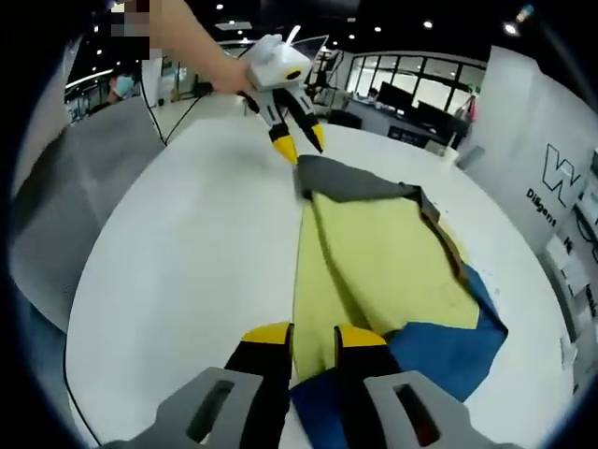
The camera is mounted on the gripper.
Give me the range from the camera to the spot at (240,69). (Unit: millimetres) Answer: Roughly 202 millimetres from the viewpoint.
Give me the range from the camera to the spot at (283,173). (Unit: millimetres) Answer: Roughly 311 millimetres from the viewpoint.
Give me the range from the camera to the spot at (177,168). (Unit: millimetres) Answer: Roughly 277 millimetres from the viewpoint.
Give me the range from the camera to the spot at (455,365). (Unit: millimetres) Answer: Roughly 108 millimetres from the viewpoint.
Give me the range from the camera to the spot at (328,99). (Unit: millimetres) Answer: Roughly 3829 millimetres from the viewpoint.
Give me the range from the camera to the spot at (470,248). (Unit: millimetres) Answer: Roughly 277 millimetres from the viewpoint.
